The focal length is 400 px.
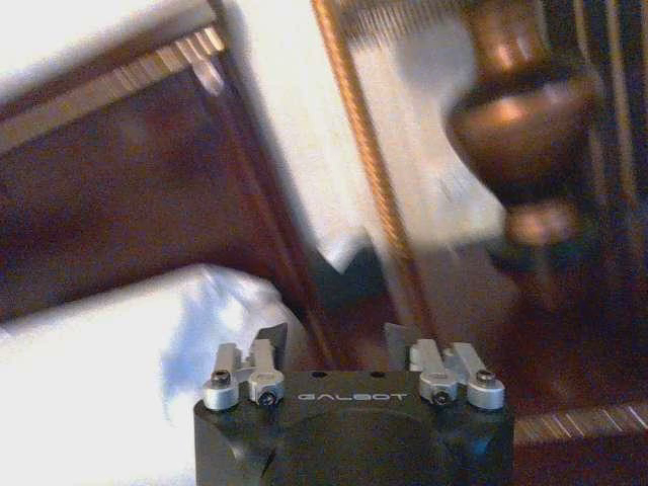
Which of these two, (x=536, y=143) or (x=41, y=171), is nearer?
(x=536, y=143)

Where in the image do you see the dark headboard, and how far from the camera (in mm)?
[132,192], 892 mm

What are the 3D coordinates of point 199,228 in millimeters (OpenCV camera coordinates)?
(-269, -40, 893)

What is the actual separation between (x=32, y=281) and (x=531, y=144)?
3.935 ft

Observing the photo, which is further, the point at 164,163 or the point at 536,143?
the point at 164,163

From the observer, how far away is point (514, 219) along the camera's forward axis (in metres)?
0.599

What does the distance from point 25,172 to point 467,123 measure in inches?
38.30

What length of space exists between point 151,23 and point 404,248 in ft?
2.184

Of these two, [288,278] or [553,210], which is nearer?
[553,210]

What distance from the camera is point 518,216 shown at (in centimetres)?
59.1

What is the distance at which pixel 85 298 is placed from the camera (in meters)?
1.026

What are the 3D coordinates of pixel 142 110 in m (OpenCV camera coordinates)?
(-0.366, -0.280, 0.814)

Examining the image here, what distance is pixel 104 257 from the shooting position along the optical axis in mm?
979

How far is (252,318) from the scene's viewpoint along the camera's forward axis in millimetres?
733

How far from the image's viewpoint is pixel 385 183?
0.825 meters

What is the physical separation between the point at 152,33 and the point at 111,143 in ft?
0.811

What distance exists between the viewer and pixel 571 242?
57.7 centimetres

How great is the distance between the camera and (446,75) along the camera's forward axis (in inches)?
29.36
